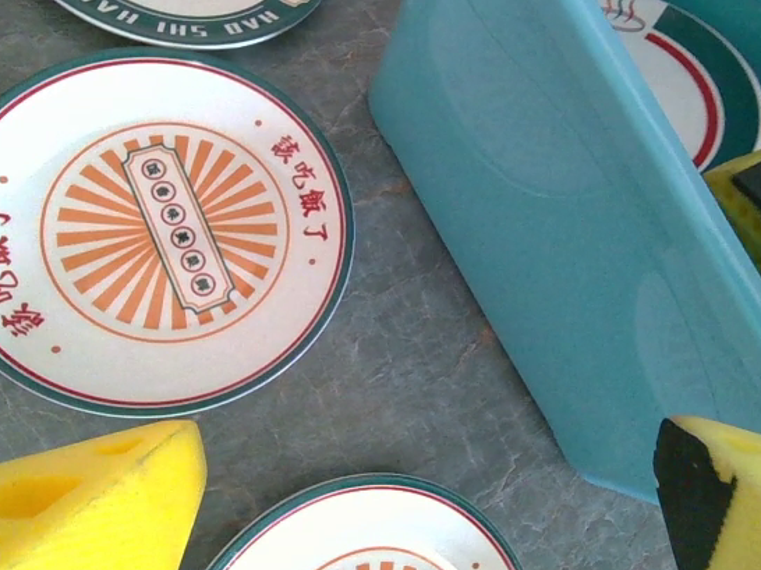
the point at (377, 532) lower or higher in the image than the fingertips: Lower.
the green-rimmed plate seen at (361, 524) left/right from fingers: 3cm to the left.
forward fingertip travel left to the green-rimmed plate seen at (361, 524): 11cm.
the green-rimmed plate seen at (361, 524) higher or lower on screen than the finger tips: Lower.
